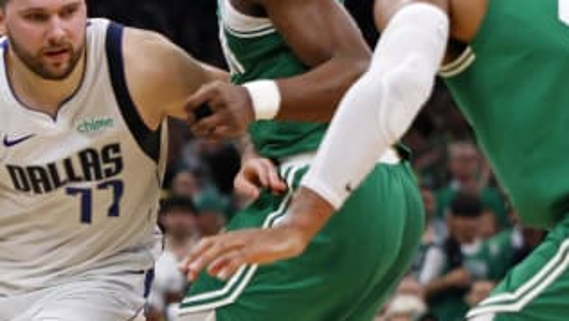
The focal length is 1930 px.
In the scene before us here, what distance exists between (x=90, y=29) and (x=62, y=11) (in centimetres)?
29

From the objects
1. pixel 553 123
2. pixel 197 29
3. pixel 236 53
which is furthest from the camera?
pixel 197 29

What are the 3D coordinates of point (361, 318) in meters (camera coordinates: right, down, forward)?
(0.22, 0.46, 5.64)

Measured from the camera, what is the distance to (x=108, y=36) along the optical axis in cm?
578

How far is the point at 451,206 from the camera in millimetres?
11783

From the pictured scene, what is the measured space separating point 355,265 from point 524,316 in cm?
92

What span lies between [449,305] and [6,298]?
5.80 m

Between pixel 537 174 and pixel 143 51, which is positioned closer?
pixel 537 174

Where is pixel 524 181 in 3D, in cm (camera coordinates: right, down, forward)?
(58, 5, 471)

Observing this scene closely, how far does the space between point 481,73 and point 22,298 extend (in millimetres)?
1750

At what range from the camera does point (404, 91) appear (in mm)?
4531

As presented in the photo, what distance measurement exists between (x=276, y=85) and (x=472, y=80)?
62 cm

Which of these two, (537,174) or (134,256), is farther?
(134,256)

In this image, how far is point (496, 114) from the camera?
471 cm

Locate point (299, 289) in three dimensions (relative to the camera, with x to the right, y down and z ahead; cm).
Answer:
(4, 36, 538)

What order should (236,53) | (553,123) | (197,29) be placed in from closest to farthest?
(553,123), (236,53), (197,29)

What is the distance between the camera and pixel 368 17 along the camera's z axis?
16.0 meters

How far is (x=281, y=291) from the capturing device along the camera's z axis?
5.38 metres

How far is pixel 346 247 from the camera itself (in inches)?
213

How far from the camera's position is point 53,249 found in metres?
5.80

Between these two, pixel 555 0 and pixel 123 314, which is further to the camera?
pixel 123 314

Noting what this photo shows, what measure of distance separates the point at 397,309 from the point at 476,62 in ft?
21.5

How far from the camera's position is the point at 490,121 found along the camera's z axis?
4.74 metres
